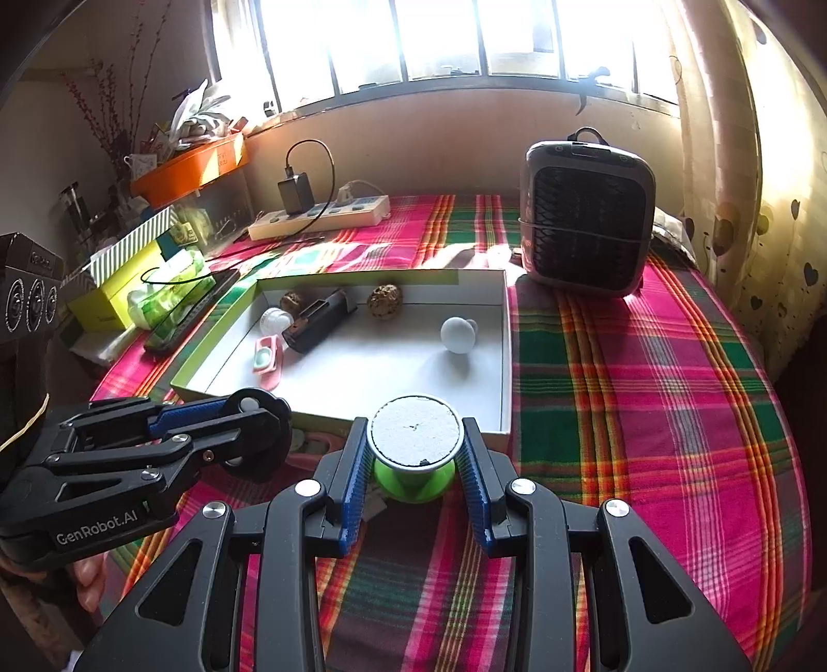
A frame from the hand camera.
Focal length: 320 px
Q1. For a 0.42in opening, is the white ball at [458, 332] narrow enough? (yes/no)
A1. No.

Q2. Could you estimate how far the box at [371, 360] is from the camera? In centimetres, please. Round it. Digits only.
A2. 23

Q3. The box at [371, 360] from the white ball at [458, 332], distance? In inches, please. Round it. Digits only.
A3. 3

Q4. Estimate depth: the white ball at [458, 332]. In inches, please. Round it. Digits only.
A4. 8

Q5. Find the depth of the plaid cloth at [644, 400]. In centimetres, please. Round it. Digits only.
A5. 17

